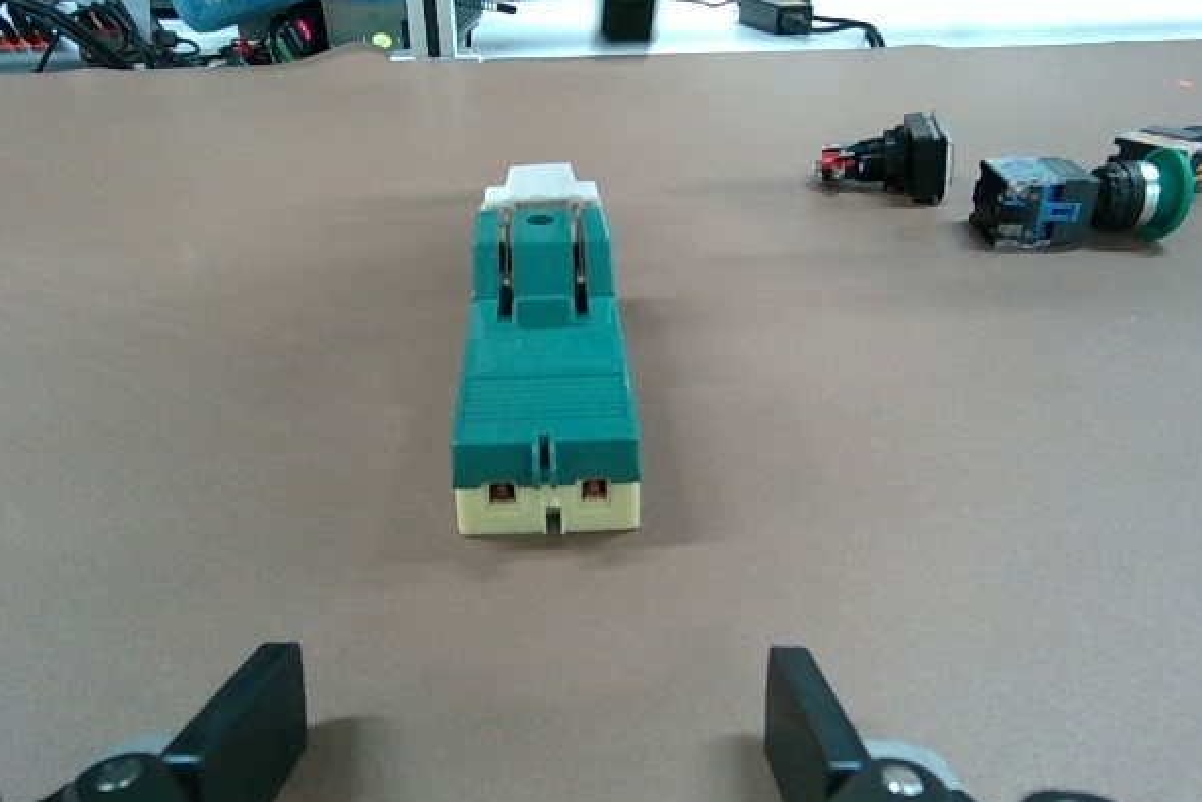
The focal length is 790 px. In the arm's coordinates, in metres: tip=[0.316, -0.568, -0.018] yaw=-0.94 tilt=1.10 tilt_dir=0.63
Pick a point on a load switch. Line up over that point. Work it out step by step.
Load switch: at (545, 388)
Where the gripper would land: (535, 694)
Error right in the image: about 0.000 m
Error up in the image: about 0.058 m
Image right, in the arm's axes = (cos(yaw), sin(yaw)) = (cos(-0.94), sin(-0.94)) = (0.590, -0.808)
Image up, in the arm's axes = (-sin(yaw), cos(yaw)) = (0.808, 0.590)
Move = error right * image right + error up * image up = 0.000 * (0.590, -0.808) + 0.058 * (0.808, 0.590) = (0.047, 0.034) m
Goal = tip + move = (0.316, -0.568) + (0.047, 0.034) = (0.363, -0.534) m
Distance to move = sqrt(0.047^2 + 0.034^2) = 0.058 m
Lined up before the move (within 0.02 m)? 0.058 >= 0.02, so no
